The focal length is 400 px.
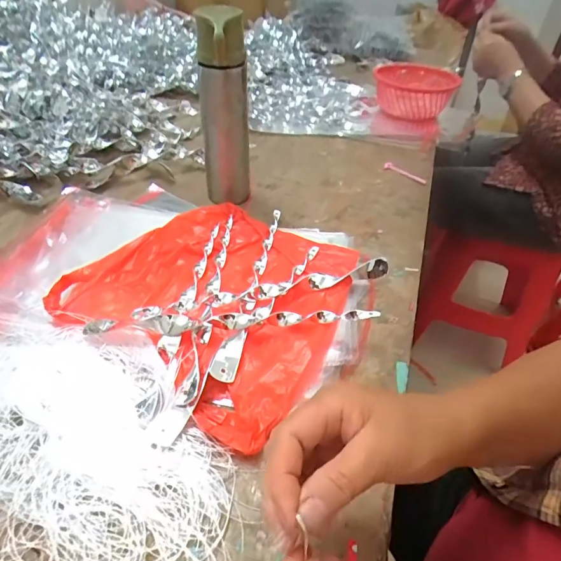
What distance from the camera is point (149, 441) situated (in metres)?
0.332

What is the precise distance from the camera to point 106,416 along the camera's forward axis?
0.354 meters

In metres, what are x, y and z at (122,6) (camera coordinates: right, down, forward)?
(-0.597, -1.034, 1.524)

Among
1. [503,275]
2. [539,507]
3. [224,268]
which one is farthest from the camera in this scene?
[503,275]

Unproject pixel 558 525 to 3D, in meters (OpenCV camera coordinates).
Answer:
(0.174, 0.153, 0.253)

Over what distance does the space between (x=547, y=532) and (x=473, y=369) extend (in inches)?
53.04

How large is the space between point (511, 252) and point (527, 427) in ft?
3.190

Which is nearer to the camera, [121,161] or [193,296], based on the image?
[193,296]

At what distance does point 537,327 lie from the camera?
4.048 ft

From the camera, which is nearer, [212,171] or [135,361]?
[135,361]

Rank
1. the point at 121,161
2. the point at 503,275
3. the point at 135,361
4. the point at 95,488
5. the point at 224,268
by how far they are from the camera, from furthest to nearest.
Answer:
the point at 503,275 > the point at 121,161 > the point at 224,268 > the point at 135,361 > the point at 95,488

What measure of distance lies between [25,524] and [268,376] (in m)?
0.210

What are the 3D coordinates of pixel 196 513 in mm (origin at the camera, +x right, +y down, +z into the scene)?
(-62, 172, 298)

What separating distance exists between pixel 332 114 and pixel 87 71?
0.503 meters

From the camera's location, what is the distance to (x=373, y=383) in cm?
39.2

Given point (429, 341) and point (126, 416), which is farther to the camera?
point (429, 341)

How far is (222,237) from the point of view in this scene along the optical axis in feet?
1.746

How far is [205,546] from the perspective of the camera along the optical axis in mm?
284

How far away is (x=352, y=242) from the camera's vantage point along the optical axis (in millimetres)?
561

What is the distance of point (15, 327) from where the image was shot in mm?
420

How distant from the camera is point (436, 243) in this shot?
3.529ft

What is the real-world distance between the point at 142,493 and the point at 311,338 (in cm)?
19.5

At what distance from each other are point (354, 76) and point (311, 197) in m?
0.965
